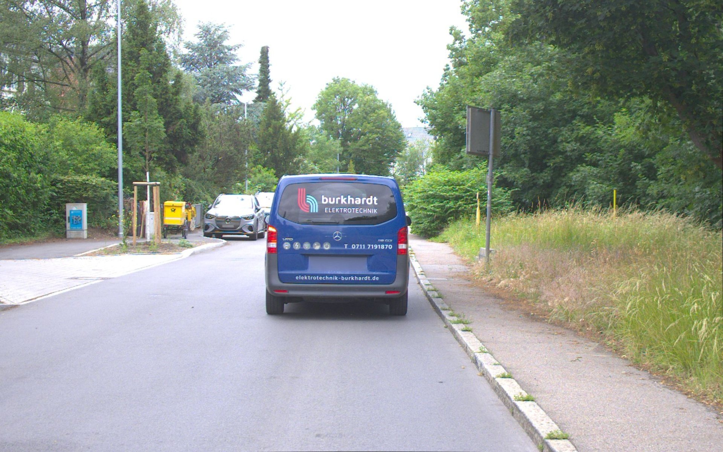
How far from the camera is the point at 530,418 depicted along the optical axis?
28.3ft

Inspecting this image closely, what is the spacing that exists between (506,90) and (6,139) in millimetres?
22432

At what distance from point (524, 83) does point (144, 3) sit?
1520 cm

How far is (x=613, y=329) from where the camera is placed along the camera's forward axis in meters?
14.5

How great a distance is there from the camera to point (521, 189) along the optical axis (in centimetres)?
4831

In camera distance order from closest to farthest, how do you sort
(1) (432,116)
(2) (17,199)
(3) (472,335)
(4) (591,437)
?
1. (4) (591,437)
2. (3) (472,335)
3. (2) (17,199)
4. (1) (432,116)

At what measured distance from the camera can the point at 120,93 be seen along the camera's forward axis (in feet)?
151

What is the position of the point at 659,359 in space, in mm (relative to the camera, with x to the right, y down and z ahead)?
(2731, 1253, 11750)

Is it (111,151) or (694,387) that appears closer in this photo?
(694,387)

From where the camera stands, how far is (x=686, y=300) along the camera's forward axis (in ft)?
38.3

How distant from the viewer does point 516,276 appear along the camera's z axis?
72.9 ft

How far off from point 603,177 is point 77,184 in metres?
18.4

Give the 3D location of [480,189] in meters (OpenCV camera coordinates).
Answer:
(4.48, -1.19, 47.76)

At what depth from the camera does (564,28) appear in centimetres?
2108

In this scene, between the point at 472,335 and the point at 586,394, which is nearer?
the point at 586,394

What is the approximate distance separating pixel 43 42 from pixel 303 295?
3690cm

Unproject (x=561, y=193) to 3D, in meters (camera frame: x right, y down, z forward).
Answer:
(7.79, -1.05, 49.60)

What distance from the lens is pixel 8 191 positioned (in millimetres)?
35747

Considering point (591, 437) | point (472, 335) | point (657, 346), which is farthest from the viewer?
point (472, 335)

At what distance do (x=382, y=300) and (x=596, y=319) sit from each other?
2648mm

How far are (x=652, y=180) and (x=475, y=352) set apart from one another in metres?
32.2

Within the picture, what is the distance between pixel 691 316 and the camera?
435 inches

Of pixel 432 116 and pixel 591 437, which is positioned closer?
pixel 591 437
